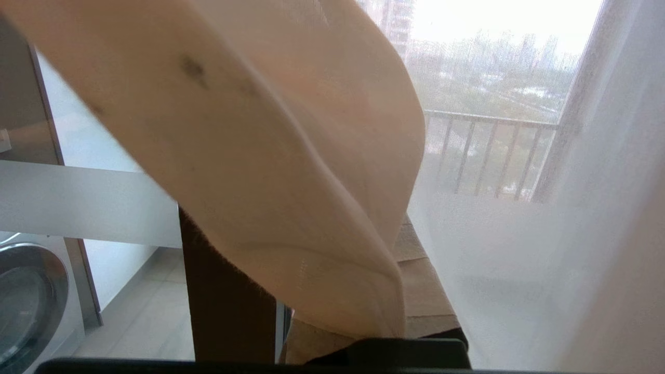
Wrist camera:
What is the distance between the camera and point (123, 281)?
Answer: Approximately 1.65 m
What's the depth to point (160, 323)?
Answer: Approximately 1.55 m
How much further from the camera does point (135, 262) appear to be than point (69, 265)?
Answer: Approximately 0.43 m
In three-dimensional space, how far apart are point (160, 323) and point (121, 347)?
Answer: Approximately 0.17 m
